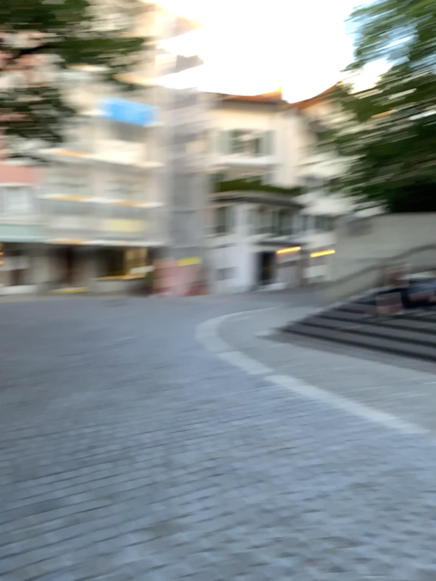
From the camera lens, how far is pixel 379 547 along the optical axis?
261 cm

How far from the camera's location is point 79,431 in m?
4.24

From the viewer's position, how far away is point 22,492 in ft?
10.1

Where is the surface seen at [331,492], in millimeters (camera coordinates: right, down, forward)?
(764, 1391, 3248)

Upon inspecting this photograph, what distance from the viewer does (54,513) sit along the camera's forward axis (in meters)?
2.83

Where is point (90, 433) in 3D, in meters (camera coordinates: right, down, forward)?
(-1.09, 1.29, 4.20)

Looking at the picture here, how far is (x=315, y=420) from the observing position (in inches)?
189

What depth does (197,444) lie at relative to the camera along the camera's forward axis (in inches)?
158

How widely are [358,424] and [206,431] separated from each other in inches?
60.7

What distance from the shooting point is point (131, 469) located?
11.4 feet

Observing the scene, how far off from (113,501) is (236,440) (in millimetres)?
1411

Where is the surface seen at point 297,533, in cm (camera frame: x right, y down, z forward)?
(45, 138, 270)

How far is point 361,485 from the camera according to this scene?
3385 mm

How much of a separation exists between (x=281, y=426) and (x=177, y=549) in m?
2.22

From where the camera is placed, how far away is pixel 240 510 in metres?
2.93
